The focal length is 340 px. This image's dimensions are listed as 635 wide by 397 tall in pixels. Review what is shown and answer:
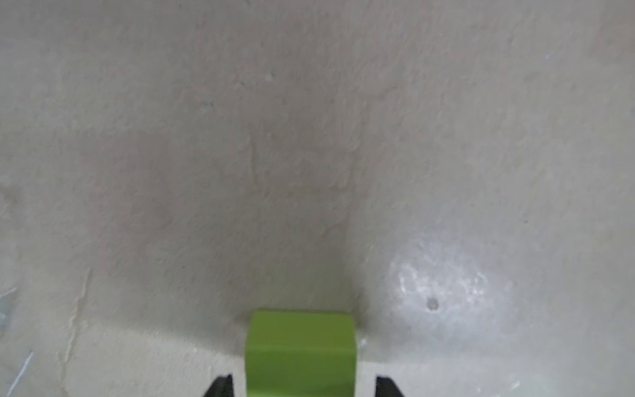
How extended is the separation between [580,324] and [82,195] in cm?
15.0

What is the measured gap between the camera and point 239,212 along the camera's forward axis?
0.314 feet

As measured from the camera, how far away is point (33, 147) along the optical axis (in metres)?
0.09

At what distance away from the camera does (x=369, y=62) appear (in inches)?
3.24

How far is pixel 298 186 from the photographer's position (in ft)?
0.30

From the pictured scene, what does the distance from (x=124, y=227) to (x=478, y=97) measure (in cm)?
10.2

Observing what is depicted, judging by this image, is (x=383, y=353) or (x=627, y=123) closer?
(x=627, y=123)

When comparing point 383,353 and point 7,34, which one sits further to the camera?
point 383,353

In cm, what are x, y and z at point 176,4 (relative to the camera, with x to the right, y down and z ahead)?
(-3.5, -4.4, 7.8)

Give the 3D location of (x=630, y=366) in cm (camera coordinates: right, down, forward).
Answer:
(9.5, 4.7, 11.1)

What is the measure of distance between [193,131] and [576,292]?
117 mm

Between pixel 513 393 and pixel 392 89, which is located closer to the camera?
pixel 392 89

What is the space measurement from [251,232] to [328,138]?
0.03m

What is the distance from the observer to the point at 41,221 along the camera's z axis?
97 millimetres

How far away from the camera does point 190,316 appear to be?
107 mm

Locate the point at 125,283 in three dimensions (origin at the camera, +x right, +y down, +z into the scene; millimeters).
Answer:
(-59, 24, 103)

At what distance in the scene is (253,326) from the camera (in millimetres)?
99

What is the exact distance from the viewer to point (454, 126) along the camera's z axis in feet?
0.29

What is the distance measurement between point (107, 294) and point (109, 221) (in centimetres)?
2.3

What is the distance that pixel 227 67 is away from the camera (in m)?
0.08
